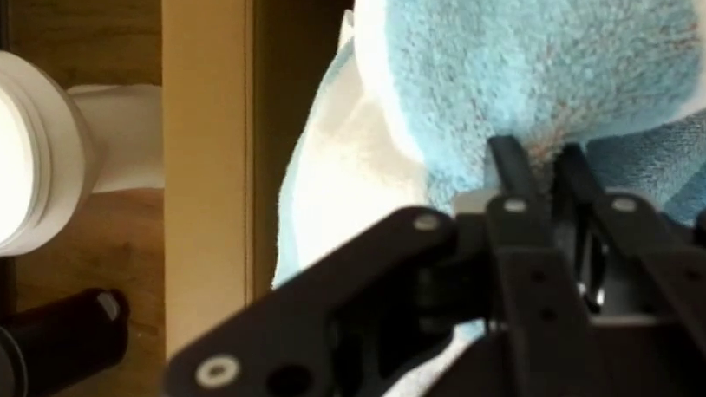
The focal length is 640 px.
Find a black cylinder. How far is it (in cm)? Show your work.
Location: (50, 352)
Opposite edges: (22, 312), (61, 390)
Span in pixels = sqrt((61 - 22)^2 + (390 - 312)^2) = 87 px
Physical span ≈ 19.0 cm
Distance from the camera = focal length * physical span / span in pixels = 640 * 19.0 / 87 = 139.8 cm
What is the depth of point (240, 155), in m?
0.517
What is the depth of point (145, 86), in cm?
145.8
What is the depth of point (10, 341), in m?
1.323
